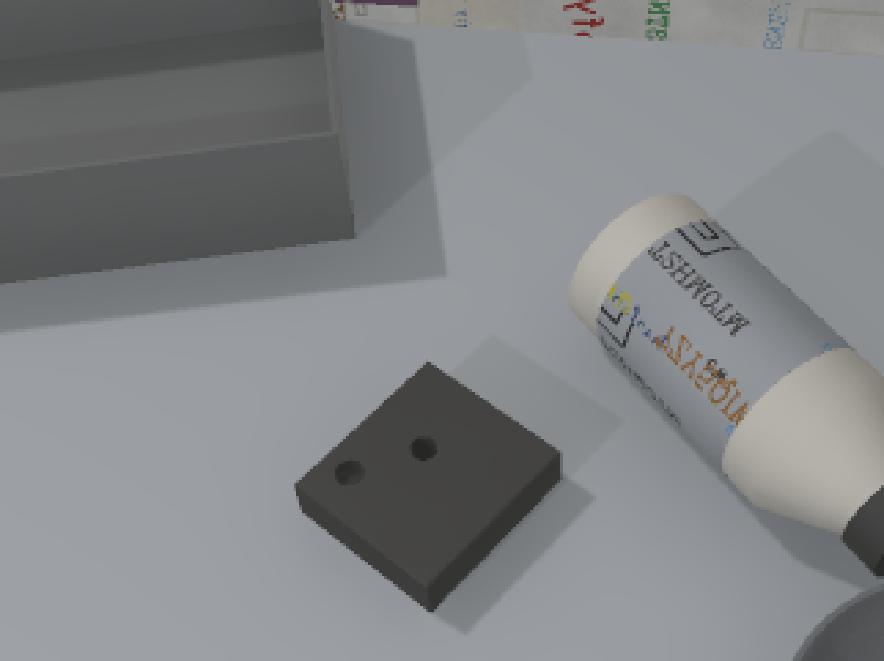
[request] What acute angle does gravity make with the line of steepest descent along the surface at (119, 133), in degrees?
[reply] Around 90°.
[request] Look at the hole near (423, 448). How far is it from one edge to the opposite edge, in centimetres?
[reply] Around 0.9 centimeters.
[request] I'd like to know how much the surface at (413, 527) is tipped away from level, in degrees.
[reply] Around 0°.
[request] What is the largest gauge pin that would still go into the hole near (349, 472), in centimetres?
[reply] Around 0.9 centimeters.
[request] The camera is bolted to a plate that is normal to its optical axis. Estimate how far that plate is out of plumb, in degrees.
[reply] Around 52°.
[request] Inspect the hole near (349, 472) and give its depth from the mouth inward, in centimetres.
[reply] Around 0.5 centimeters.
